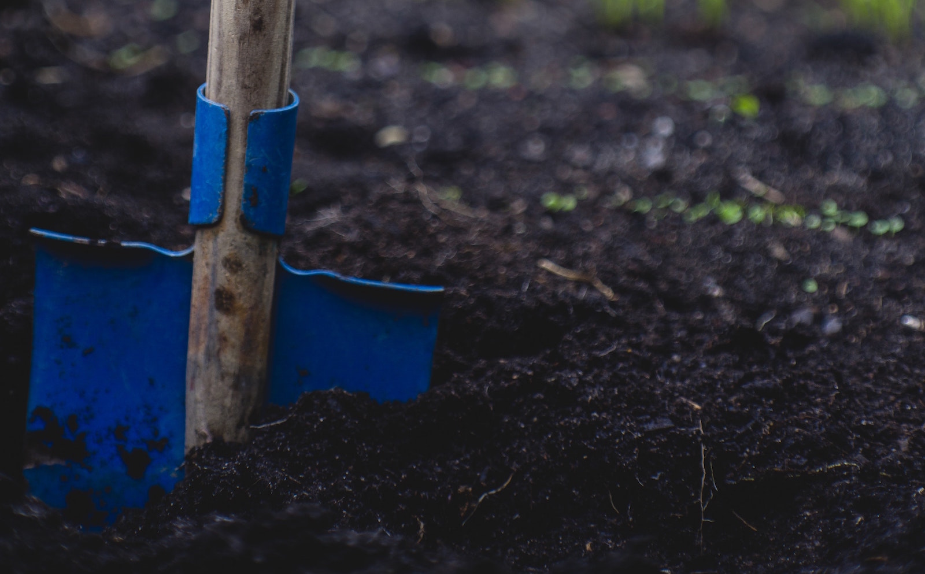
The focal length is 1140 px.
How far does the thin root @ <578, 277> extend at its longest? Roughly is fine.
50 mm, roughly.
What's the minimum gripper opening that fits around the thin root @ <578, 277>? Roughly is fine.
6 mm or so.
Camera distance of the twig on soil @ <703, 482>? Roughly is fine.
It's about 520 mm away.
